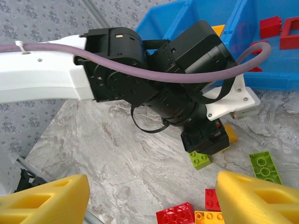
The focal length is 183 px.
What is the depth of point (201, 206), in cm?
31.8
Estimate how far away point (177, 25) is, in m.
0.46
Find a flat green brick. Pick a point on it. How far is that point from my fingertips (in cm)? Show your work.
Where the fingertips would meet: pixel (152, 181), depth ≈ 9.3 cm
Flat green brick: pixel (264, 167), depth ≈ 29.0 cm
Ahead = object depth - fingertip depth = 29.0 - 9.3 = 19.7 cm
Right of the fingertips ≈ 18.2 cm
Down from the fingertips ≈ 5.3 cm
Distance = sqrt(ahead^2 + right^2 + down^2) = sqrt(19.7^2 + 18.2^2 + 5.3^2) = 27.3 cm
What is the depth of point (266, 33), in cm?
43.3
